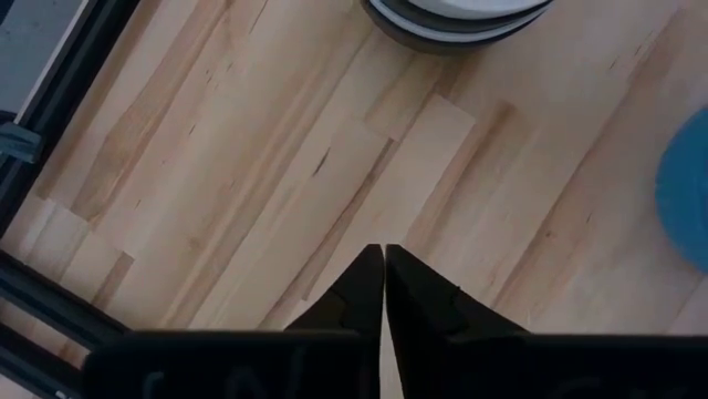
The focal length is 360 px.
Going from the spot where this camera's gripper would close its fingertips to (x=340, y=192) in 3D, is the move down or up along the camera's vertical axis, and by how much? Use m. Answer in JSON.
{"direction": "up", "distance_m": 0.028}

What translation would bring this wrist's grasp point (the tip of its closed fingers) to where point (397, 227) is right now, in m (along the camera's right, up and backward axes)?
(0.024, -0.002, -0.192)

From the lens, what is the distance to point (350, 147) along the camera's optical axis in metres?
0.299

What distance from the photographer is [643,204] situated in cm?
30.0

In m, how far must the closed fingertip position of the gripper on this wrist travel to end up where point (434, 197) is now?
0.200

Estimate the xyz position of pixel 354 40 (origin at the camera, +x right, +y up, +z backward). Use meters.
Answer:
(-0.002, 0.135, -0.297)

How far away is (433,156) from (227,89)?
0.594 ft

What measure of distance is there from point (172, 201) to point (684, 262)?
438 millimetres

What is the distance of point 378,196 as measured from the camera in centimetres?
30.1

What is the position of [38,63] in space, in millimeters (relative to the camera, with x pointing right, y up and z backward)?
(-266, 116, -296)

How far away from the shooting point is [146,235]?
303 millimetres

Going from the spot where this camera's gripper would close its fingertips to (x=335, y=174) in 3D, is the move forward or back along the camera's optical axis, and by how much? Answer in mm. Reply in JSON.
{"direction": "forward", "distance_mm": 191}

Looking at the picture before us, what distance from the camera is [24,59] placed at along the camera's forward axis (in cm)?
29.6

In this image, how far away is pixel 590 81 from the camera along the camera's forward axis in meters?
0.297

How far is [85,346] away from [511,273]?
13.96 inches

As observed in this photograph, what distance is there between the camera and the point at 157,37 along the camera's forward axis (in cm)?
29.8

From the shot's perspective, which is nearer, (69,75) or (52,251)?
(69,75)

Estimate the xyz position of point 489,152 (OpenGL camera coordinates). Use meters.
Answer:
(0.111, 0.042, -0.299)

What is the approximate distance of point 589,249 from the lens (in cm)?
30.1

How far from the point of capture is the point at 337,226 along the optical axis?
0.990ft

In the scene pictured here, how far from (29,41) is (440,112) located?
348 millimetres

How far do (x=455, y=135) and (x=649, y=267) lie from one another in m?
0.201

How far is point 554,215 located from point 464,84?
13.4 centimetres
